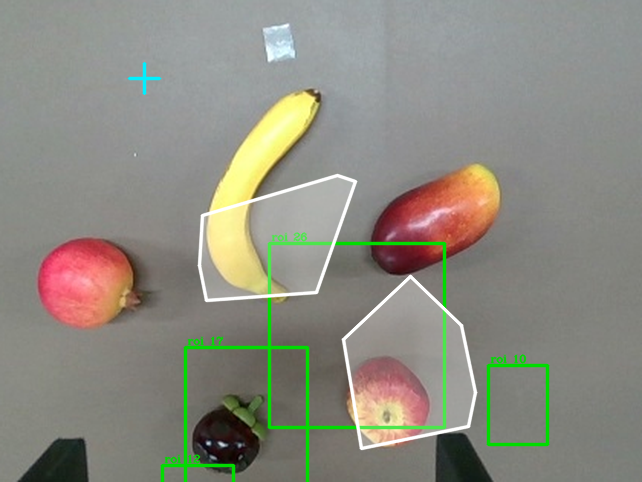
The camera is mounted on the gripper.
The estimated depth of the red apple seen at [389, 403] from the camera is 50cm.
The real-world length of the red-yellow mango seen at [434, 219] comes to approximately 12cm.
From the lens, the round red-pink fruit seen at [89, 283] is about 49cm away.
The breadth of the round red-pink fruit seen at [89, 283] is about 8cm.
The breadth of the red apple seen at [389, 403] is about 7cm.
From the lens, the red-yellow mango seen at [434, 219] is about 48cm away.
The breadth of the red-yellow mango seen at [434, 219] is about 6cm.
